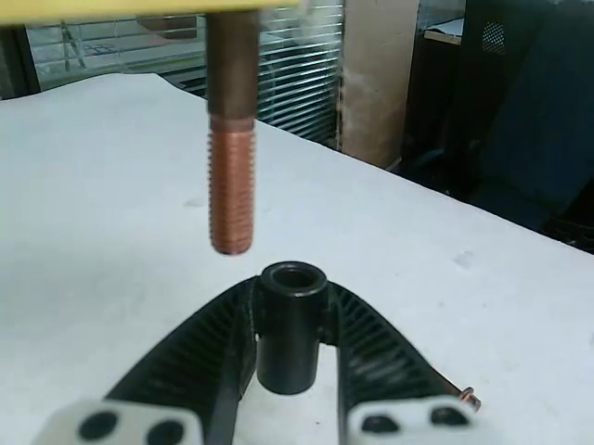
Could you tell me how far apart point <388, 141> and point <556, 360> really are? 1.040 m
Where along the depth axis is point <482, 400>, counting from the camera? 0.247 m
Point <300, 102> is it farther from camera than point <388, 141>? nope
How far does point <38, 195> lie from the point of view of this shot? 0.377 m
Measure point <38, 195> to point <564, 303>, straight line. 0.449 m
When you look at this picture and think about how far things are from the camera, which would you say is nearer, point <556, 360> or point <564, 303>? point <556, 360>
